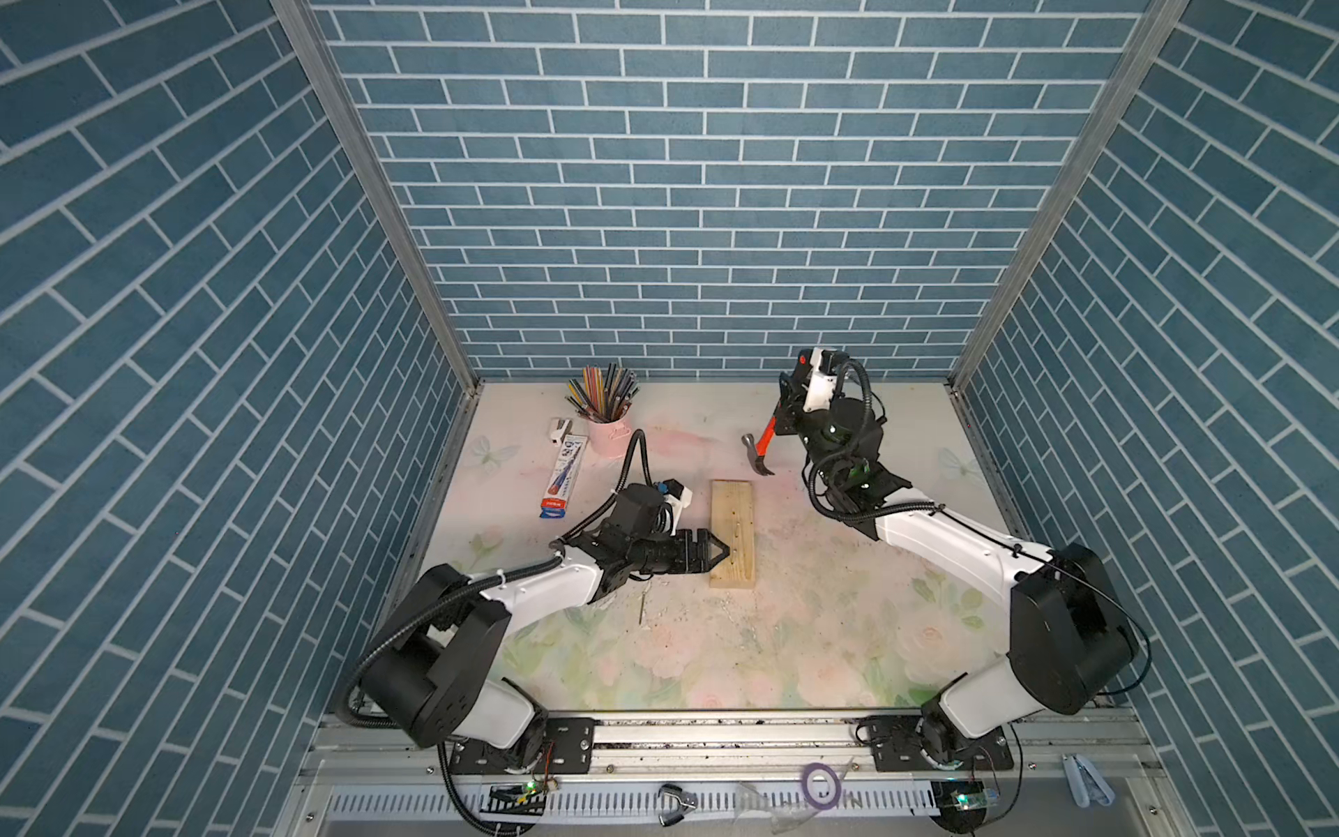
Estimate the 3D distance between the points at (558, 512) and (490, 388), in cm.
41.2
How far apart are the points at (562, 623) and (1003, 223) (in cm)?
109.0
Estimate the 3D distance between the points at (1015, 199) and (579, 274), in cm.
83.3
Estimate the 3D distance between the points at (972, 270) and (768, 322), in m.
0.420
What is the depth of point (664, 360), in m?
1.235
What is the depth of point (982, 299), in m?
1.106
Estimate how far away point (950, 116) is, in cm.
82.6
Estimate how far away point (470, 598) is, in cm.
48.4
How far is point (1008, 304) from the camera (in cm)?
108.7
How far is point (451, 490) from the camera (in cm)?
104.7
